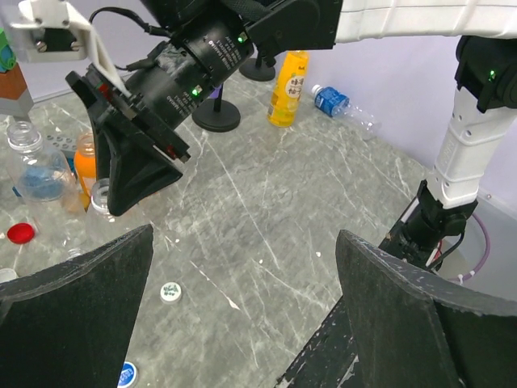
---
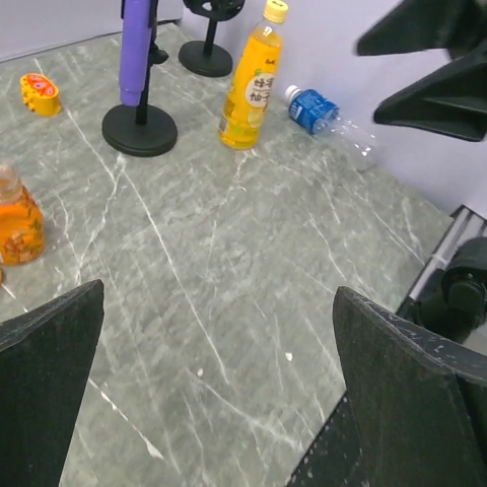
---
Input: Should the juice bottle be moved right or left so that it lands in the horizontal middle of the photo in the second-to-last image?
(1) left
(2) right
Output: 2
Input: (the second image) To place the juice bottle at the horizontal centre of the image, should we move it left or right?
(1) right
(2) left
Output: 1
